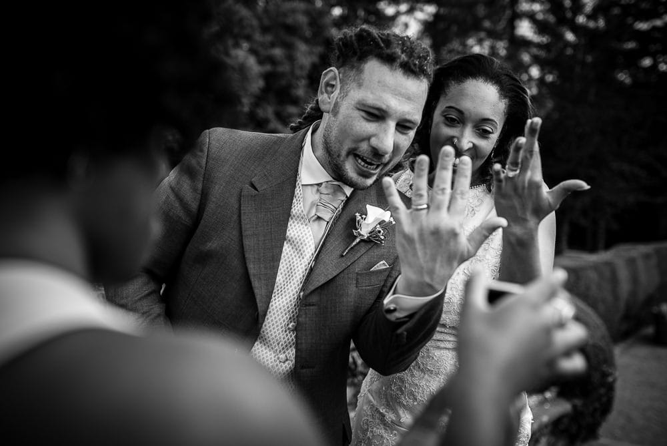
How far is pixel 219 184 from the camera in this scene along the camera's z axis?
7.09ft

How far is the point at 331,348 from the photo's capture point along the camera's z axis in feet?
6.78

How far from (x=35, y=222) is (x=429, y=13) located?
16.0 meters

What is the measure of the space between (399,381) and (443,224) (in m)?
1.25

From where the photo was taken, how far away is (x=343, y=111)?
7.60 ft

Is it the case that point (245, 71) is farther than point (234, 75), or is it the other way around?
point (245, 71)

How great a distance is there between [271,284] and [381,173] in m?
0.70

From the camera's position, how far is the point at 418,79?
7.52 ft

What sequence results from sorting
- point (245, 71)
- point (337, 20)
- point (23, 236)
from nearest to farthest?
point (23, 236)
point (245, 71)
point (337, 20)

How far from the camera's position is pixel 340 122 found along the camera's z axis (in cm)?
231

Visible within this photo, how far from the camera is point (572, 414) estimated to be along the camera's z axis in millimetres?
5672

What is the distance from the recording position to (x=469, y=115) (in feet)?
8.43

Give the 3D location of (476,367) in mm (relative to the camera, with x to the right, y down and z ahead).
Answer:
(232, 234, 884)

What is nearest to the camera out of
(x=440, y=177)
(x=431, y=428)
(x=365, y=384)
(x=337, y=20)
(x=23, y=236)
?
(x=23, y=236)

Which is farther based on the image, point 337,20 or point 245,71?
point 337,20

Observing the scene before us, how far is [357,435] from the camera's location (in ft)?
8.79

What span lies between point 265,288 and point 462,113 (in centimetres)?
128

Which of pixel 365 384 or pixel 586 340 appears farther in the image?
pixel 365 384

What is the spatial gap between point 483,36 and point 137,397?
16532 millimetres

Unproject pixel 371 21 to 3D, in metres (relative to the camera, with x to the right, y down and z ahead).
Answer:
(0.97, -5.18, 14.05)

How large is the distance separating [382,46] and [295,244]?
0.92 metres

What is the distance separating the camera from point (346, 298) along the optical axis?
6.82 ft

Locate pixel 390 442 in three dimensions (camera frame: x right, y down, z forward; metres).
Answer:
(0.26, 1.00, 2.49)
